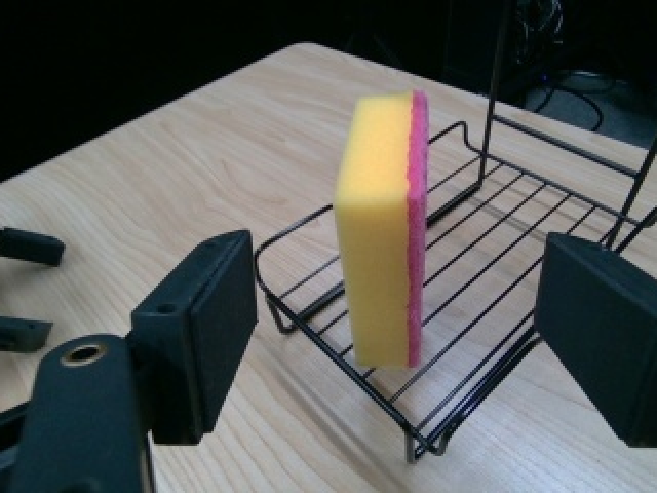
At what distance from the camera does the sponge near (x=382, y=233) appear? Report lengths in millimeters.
146 mm
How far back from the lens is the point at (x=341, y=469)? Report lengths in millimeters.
220 mm
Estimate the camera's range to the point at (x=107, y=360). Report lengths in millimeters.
66 mm
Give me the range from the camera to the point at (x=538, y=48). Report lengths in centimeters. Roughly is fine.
151 cm
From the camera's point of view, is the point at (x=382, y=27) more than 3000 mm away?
No
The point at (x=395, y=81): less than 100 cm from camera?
Yes
